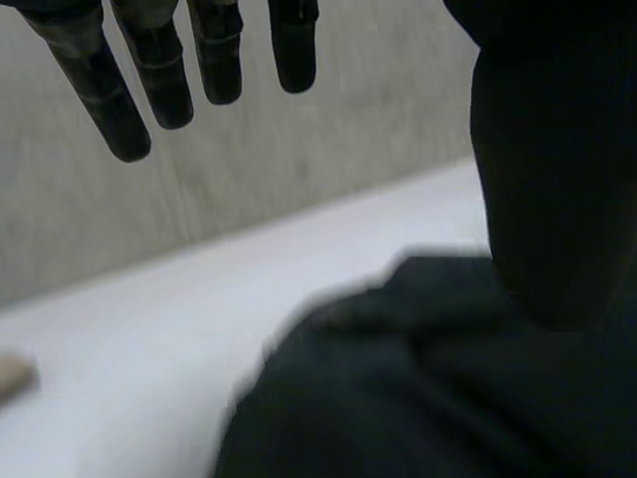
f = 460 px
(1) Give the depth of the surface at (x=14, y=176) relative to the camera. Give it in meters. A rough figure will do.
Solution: Its depth is about 0.56 meters.
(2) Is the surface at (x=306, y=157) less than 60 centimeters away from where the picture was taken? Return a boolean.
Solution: false
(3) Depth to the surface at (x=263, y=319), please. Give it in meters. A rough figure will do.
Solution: The camera is 0.41 meters from the surface at (x=263, y=319).
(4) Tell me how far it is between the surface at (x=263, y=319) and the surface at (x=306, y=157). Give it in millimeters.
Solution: 409 millimeters
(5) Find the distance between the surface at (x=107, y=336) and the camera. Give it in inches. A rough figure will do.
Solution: 17 inches or so.
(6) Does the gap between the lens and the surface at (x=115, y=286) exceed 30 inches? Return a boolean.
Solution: false
